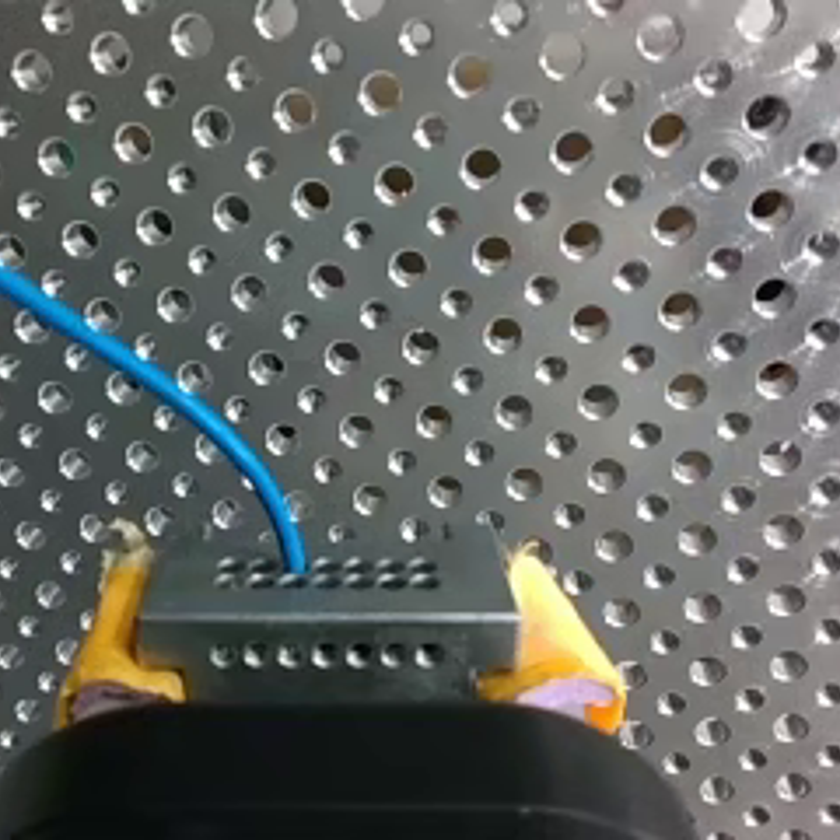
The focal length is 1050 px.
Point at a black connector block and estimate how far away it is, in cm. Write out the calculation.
Position in the image: (327, 593)
Endpoints: (141, 614), (516, 614)
Size in pixels = 516 - 141 = 375 px
Actual size ≈ 3.9 cm
Distance = focal length × actual size / size in pixels = 1050 × 3.9 / 375 = 10.9 cm
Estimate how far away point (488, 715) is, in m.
0.08
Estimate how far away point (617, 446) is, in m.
0.26
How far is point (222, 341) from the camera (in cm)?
27.1
